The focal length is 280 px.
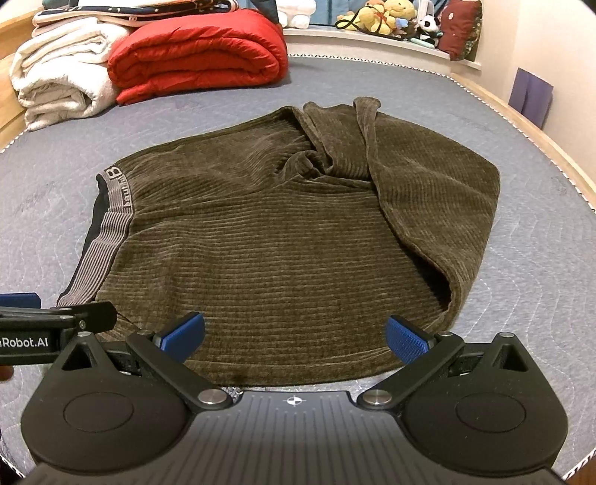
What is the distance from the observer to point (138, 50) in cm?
54.3

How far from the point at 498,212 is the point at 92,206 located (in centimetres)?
64.4

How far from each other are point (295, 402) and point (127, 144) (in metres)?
0.62

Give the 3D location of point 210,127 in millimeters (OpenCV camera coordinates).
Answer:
(-177, -257, 521)

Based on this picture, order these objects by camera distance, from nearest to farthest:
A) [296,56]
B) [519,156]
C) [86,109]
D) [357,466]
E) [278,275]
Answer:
[357,466] < [278,275] < [519,156] < [86,109] < [296,56]

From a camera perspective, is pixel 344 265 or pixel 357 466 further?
pixel 344 265

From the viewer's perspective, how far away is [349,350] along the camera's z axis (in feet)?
0.71

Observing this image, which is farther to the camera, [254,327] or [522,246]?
[522,246]

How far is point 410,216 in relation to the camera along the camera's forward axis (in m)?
0.32

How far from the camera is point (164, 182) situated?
33.8 cm

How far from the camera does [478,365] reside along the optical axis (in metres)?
0.06

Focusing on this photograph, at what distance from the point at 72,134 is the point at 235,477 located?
927mm

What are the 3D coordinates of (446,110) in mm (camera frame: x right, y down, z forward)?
(452, -423, 667)

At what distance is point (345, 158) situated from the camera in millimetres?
349

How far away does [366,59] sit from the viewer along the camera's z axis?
1.03 m

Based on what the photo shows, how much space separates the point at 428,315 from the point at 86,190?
0.54m

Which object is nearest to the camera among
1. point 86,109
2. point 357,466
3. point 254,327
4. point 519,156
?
point 357,466

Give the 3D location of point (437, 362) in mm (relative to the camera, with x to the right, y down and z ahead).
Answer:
(41, 33, 70)

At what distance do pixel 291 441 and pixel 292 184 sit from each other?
12.71 inches

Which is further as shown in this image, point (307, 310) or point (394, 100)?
point (394, 100)

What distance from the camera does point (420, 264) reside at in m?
0.28

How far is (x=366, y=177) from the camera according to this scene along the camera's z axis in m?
0.36

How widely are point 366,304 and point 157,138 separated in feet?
1.69
